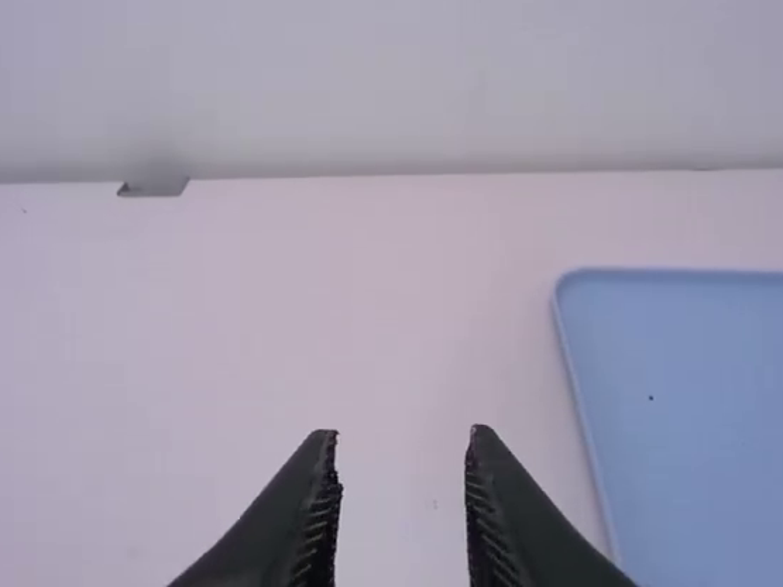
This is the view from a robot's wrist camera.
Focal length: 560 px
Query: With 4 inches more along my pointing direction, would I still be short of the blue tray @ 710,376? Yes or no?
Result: Yes.
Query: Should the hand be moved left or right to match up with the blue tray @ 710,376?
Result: right
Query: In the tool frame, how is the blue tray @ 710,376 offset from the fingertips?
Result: Right 7.7 inches, down 5.9 inches, forward 8.4 inches.
